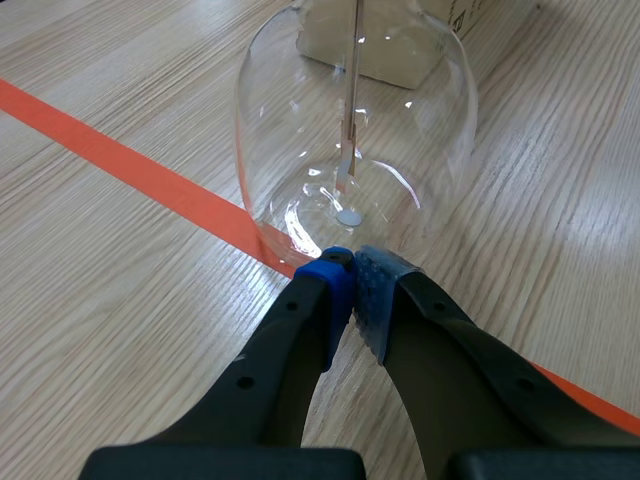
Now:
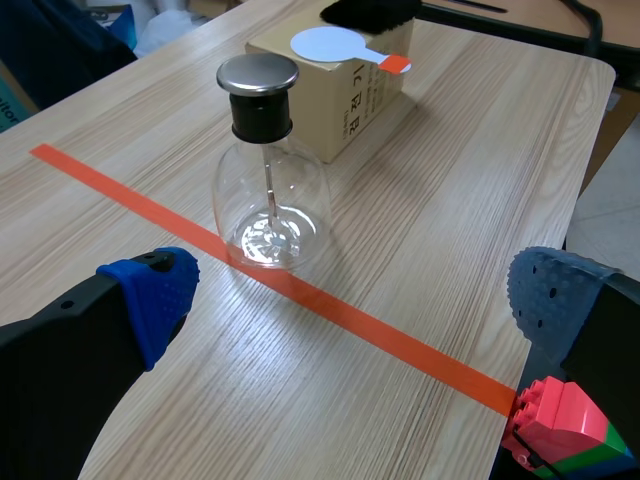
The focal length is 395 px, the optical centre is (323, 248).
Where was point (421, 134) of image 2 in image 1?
[558, 45]
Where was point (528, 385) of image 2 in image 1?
out of view
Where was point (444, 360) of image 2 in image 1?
out of view
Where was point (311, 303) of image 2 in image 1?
hidden
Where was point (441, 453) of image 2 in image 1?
out of view
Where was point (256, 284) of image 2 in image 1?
hidden
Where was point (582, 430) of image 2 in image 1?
out of view
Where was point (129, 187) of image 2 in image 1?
[93, 126]
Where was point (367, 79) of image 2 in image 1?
out of view
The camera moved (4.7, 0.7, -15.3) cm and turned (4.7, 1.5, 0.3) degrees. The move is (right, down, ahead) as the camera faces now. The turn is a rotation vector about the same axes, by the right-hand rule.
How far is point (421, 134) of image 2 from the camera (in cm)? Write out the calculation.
In image 1: (558, 45)
Lens distortion: small
With the camera's turn undone = (558, 45) rotated by (-4.7, -1.5, -0.3) degrees = (535, 86)
Disparity in x = 535 - 421 = 114 px
Pixels from centre = 535 - 323 = 212 px
Depth = (focal length * move right - pixels from centre * move ahead) / disparity = (395 * 4.7 - 212 * (-15.3)) / 114 = (1856.5 - (-3243.6)) / 114 = 5100.1 / 114 = 44.7 cm
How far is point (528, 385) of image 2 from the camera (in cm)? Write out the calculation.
In image 1: out of view, so can't triangulate
Estimated depth ≈ 26.8 cm
